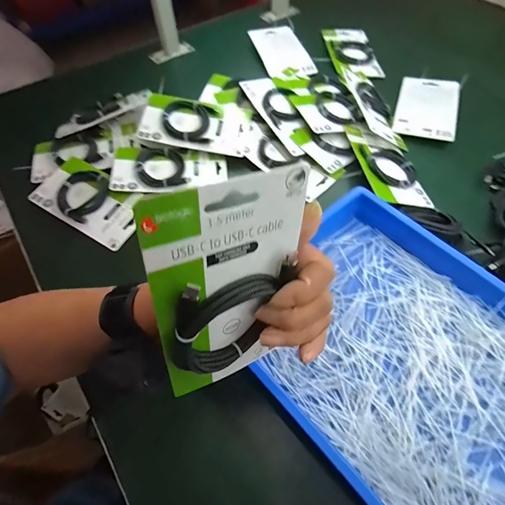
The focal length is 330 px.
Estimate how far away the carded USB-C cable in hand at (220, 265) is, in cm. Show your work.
Opposite edges: (190, 188), (231, 375)
Real size ≈ 12.6 cm
Size in the image = √((231 - 190)² + (375 - 188)²) = 191 px
Distance from the camera = focal length × real size / size in the image = 330 × 12.6 / 191 = 21.8 cm
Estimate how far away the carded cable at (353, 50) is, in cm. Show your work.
Opposite edges: (322, 30), (385, 77)
Real size ≈ 17.4 cm
Size in the image = √((385 - 322)² + (77 - 30)²) = 79 px
Distance from the camera = focal length × real size / size in the image = 330 × 17.4 / 79 = 72.7 cm
